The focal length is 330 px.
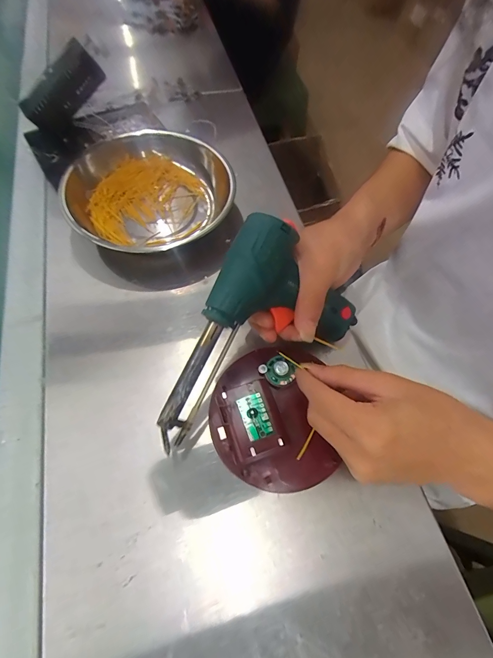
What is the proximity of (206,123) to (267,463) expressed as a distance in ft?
1.598

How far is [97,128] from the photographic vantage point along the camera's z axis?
435 millimetres

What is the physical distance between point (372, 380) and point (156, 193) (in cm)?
34.5

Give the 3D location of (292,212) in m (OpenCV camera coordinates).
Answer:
(0.061, -0.155, 0.435)

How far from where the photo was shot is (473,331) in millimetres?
293

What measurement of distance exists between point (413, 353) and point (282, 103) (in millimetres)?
1105

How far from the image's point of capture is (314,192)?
891 millimetres

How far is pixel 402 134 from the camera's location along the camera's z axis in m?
0.359

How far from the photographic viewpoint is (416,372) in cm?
36.7

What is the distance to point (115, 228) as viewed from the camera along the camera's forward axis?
384 millimetres

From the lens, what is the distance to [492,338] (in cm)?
27.3

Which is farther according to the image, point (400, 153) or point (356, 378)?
point (400, 153)

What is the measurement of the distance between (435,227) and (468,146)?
64 mm

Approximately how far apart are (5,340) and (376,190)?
0.381 meters

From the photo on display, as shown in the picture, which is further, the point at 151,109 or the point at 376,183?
the point at 151,109

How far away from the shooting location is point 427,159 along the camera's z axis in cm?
34.3

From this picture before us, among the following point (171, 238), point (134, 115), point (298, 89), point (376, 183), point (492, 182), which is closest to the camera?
point (492, 182)

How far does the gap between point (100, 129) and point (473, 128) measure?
1.414 feet

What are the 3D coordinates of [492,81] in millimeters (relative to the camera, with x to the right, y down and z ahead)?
(169, -170, 224)

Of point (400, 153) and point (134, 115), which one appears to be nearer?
point (400, 153)

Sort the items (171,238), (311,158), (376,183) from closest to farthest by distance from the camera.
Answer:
(376,183) → (171,238) → (311,158)

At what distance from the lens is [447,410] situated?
8.33 inches

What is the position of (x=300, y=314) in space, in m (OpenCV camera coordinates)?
(0.043, -0.012, 0.259)
